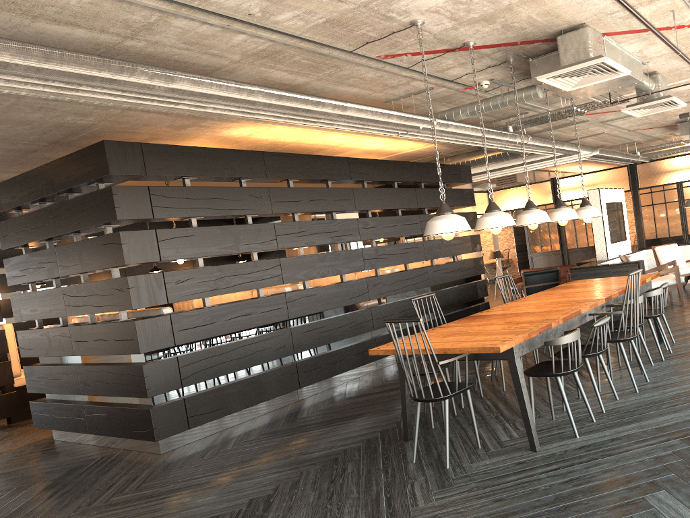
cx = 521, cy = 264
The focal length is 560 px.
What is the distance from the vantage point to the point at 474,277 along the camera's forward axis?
934 centimetres

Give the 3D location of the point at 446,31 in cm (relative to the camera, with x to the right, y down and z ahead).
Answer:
(-59, -179, 431)

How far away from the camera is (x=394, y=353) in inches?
158

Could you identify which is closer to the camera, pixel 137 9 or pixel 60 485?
pixel 137 9

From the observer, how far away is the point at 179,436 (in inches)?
200

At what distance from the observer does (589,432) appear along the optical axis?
4.03m

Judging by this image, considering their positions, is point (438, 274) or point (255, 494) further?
point (438, 274)

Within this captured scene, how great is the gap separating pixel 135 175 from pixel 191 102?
56.8 inches

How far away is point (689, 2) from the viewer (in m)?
4.40

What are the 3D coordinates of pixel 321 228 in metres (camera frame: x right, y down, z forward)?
(-2.37, -0.42, 6.60)

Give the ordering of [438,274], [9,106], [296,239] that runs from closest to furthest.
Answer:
[9,106] < [296,239] < [438,274]

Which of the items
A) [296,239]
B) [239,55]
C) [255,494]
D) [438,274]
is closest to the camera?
[255,494]

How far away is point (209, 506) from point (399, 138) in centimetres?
559

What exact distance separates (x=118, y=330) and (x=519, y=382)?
12.2 ft

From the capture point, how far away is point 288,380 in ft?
19.8

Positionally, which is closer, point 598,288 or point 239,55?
point 239,55

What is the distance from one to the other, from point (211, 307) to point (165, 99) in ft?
7.37

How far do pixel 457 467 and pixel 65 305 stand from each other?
4384 millimetres

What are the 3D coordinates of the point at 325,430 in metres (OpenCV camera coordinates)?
(-1.74, 1.47, 4.95)

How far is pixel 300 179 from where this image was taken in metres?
6.43

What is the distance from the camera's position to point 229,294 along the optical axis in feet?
22.9

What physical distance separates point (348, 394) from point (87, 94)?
373 centimetres

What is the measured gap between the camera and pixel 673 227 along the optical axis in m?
13.5
